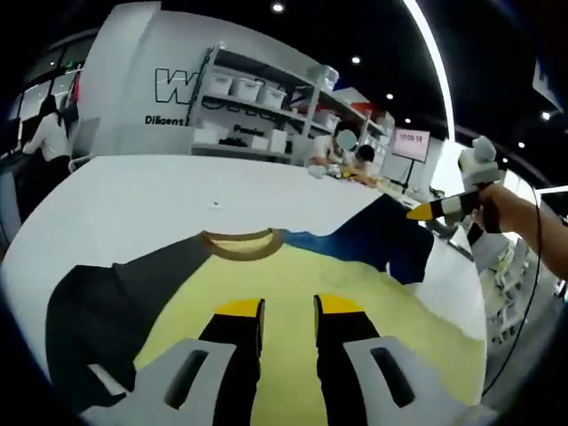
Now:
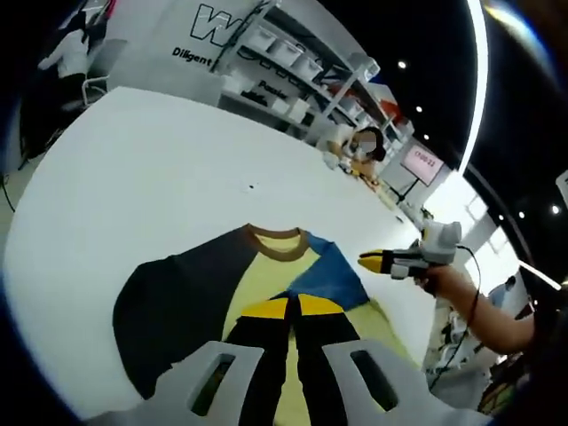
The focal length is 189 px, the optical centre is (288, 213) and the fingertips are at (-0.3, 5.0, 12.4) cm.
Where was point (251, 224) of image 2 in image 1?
[207, 231]
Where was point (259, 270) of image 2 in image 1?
[215, 271]
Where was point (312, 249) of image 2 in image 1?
[290, 245]
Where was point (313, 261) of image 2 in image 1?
[292, 255]
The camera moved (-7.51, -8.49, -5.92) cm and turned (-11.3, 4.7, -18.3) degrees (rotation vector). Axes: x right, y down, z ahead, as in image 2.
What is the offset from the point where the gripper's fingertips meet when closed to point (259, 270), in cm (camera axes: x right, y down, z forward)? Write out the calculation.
In image 1: (215, 271)
Lens distortion: too large to triangulate
Estimated depth ≈ 25.5 cm
Right of the camera ≈ -4.0 cm
Down from the camera ≈ 8.0 cm
Offset = (right, down, depth) − fingertips = (-4.0, 8.0, 25.5) − (-0.3, 5.0, 12.4) = (-3.7, 3.0, 13.1) cm
Between the fingers? no
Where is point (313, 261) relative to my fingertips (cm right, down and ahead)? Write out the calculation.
In image 1: (292, 255)
Lens distortion: small
Corrected for the turn = (292, 255) rotated by (11.3, -4.7, 18.3) degrees = (269, 214)
Parallax in y = 214 − 261 = -47 px
Pixels from centre = 214 − 213 = 1 px
Depth = (focal length × move down − pixels from centre × move ahead) ÷ parallax = (189 × (-8.49) − 1 × (-5.92)) ÷ (-47) = (-1604.61 − (-5.92)) ÷ (-47) = -1598.69 ÷ (-47) = 34.0 cm
Right of the camera ≈ 4.7 cm
Down from the camera ≈ 9.0 cm
Offset = (right, down, depth) − fingertips = (4.7, 9.0, 34.0) − (-0.3, 5.0, 12.4) = (5.0, 4.0, 21.6) cm
Between the fingers? no
